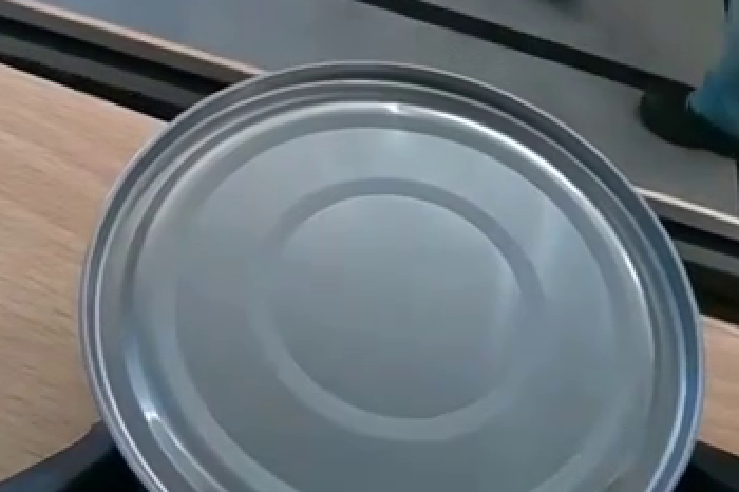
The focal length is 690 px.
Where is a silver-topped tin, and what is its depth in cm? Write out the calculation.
Pixel: (391, 336)
Opposite edges: (83, 337), (699, 337)
Size in pixels = 699 − 83 = 616 px
Physical size ≈ 8.2 cm
Depth = focal length × physical size ÷ size in pixels = 690 × 8.2 ÷ 616 = 9.2 cm
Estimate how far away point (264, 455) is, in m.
0.086
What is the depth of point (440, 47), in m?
1.623
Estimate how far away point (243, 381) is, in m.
0.090
